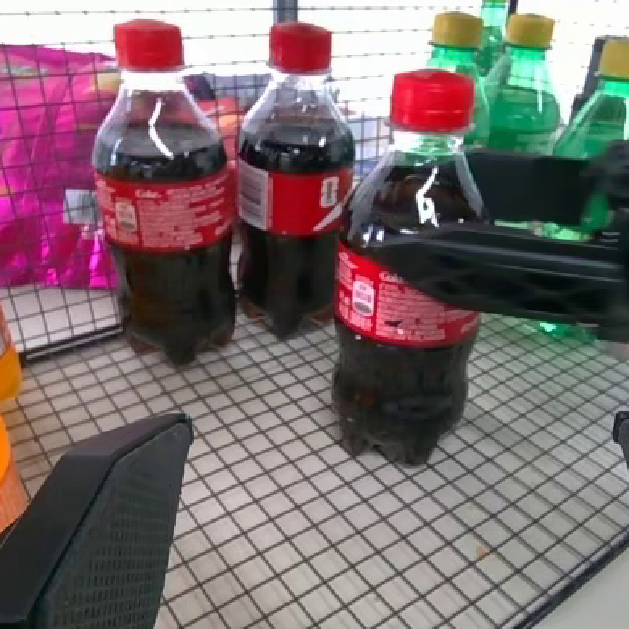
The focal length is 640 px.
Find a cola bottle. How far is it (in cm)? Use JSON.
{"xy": [405, 344], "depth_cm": 25.3}
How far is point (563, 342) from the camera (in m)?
0.387
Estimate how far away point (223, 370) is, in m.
0.345
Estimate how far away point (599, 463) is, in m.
0.299
